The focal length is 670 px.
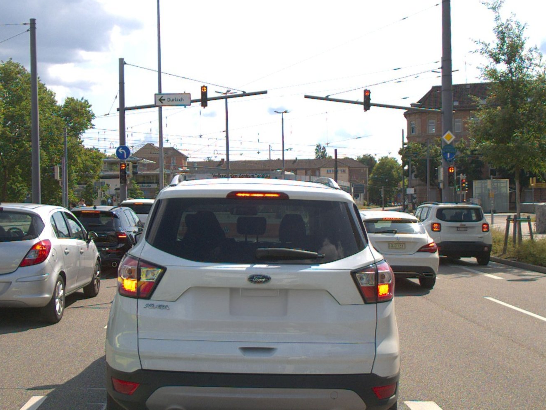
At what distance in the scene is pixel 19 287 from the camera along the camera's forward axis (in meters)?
7.91

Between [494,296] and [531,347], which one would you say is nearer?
[531,347]

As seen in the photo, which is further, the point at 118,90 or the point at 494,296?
the point at 118,90

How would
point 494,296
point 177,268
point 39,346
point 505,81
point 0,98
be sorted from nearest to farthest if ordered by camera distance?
point 177,268 → point 39,346 → point 494,296 → point 505,81 → point 0,98

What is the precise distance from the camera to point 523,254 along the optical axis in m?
18.9

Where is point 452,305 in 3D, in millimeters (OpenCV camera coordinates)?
(2817, 1514, 10740)

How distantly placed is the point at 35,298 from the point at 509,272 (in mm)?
12008

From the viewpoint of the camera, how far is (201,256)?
11.6 ft

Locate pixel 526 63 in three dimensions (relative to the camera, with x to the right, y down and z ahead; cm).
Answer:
(738, -392, 2001)

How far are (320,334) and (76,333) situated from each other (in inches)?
195

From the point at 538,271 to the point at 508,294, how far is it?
5067mm

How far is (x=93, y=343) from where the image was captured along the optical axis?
7.25 meters

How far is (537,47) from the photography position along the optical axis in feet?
64.3

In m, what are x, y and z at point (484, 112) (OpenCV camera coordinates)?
(6.71, -2.81, 21.74)

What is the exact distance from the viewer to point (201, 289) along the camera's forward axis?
3.59m

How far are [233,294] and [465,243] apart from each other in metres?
15.8

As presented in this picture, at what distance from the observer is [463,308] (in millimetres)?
10467

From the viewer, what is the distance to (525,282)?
14.3 m

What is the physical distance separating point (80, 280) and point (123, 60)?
757 inches

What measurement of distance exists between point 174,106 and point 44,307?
66.4ft

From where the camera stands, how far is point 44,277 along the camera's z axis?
26.2 feet

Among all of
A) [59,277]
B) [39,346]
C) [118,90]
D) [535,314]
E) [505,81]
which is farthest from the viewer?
[118,90]
